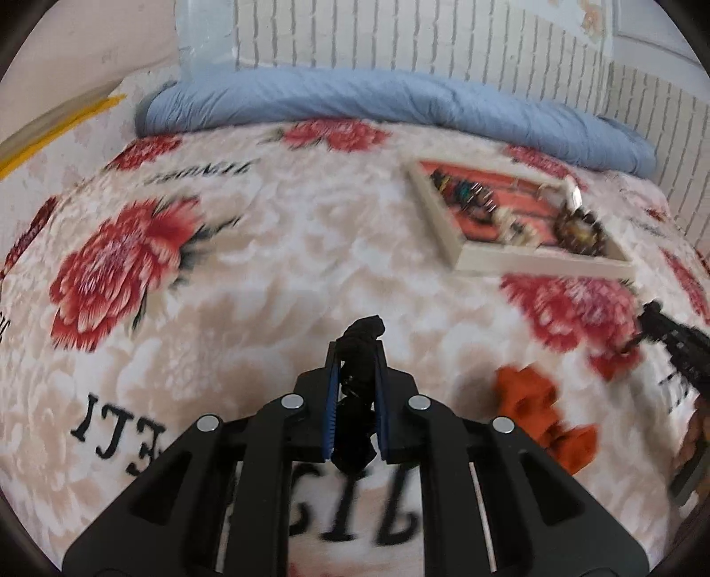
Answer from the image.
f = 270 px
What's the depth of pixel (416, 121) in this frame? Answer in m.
0.656 m
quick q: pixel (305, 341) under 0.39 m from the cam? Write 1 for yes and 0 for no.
1
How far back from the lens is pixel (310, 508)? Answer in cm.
11.4 cm
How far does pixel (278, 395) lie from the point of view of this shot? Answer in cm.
16.3 cm
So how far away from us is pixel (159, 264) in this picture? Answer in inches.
9.3 in
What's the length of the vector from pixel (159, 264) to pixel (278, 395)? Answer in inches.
7.7 in
